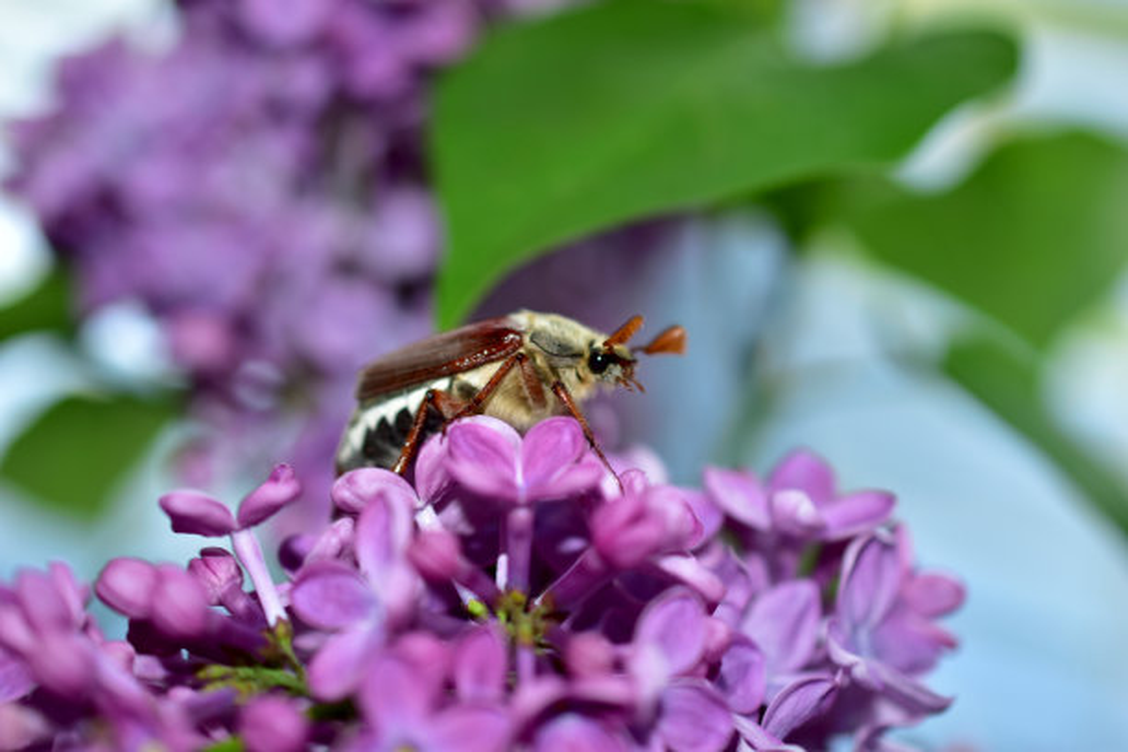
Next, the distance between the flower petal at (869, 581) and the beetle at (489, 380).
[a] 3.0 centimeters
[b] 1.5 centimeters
a

